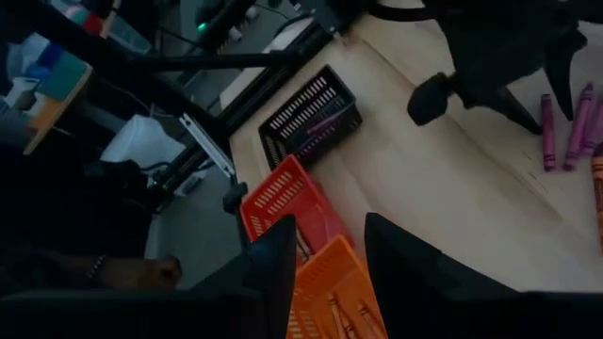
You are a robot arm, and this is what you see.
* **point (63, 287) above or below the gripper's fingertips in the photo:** Below.
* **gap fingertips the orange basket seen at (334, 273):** 25.7 centimetres.
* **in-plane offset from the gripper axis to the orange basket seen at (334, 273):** Right 2.4 centimetres, then down 17.4 centimetres.
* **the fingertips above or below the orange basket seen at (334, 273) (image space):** Above.
